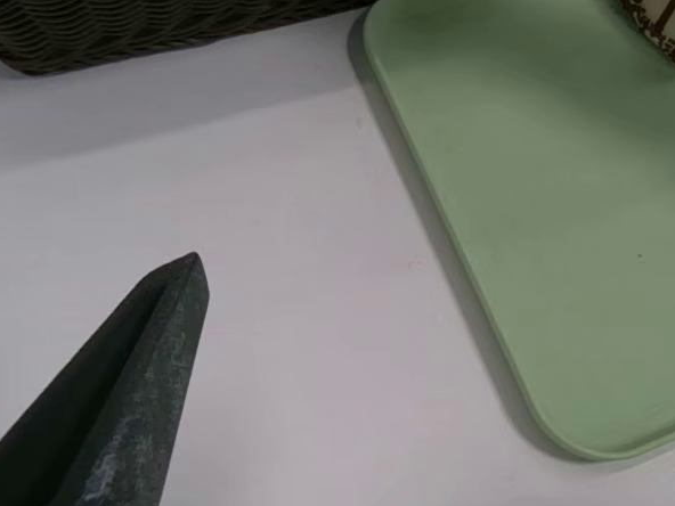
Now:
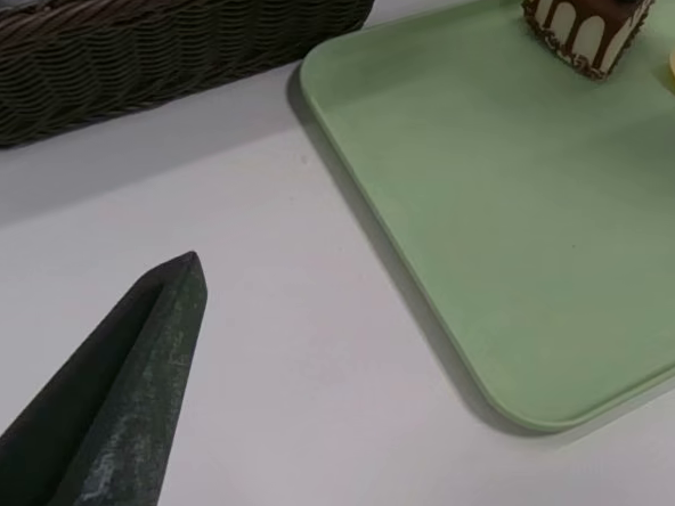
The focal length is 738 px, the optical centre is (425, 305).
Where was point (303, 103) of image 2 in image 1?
[364, 58]
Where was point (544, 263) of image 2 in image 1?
[608, 271]
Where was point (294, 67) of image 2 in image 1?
[358, 16]
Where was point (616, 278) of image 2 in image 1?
out of view
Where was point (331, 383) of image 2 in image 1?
[369, 380]
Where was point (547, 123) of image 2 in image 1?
[627, 112]
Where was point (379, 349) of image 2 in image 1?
[423, 347]
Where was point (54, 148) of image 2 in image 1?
[90, 81]
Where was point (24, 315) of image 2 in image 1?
[46, 267]
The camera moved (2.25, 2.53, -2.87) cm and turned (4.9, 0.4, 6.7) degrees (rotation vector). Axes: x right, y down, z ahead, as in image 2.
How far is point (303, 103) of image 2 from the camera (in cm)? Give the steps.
Same point in image 1: (364, 58)
Lens distortion: small
With the camera's turn undone = (364, 58) rotated by (-4.9, -0.4, -6.7) degrees = (336, 135)
Disparity in x = 336 - 303 = 33 px
Pixels from centre = 336 - 425 = -89 px
Depth = (focal length * move right - pixels from centre * move ahead) / disparity = (738 * 2.25 - (-89) * (-2.87)) / 33 = (1660.5 - 255.43) / 33 = 1405.07 / 33 = 42.6 cm
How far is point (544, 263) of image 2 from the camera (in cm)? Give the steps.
Same point in image 1: (608, 271)
Lens distortion: small
With the camera's turn undone = (608, 271) rotated by (-4.9, -0.4, -6.7) degrees = (601, 313)
Disparity in x = 601 - 544 = 57 px
Pixels from centre = 601 - 425 = 176 px
Depth = (focal length * move right - pixels from centre * move ahead) / disparity = (738 * 2.25 - 176 * (-2.87)) / 57 = (1660.5 - (-505.12)) / 57 = 2165.62 / 57 = 38.0 cm
